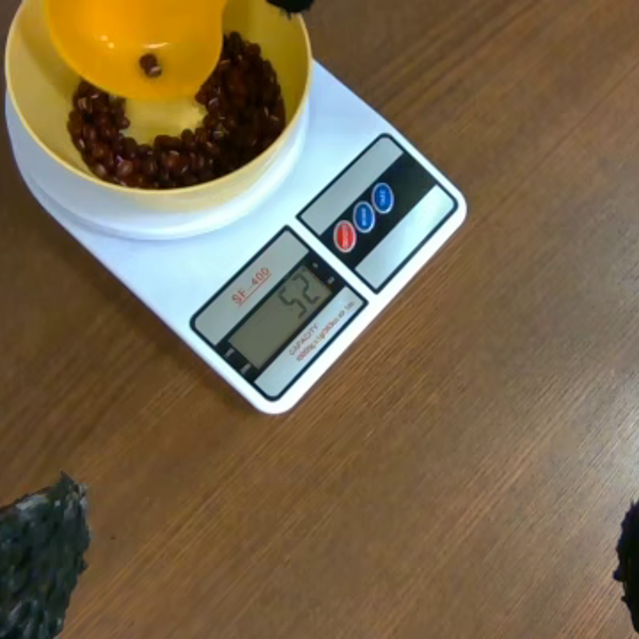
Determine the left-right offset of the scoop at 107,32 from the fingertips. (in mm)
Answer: left by 106 mm
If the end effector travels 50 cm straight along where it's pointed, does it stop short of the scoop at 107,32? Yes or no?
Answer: no
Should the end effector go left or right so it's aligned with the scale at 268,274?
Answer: left
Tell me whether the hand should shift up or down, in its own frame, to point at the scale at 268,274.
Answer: down
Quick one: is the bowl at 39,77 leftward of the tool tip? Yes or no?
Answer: yes
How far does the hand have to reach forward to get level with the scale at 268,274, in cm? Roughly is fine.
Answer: roughly 19 cm
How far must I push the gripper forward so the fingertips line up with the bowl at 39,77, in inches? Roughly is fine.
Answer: roughly 7 in
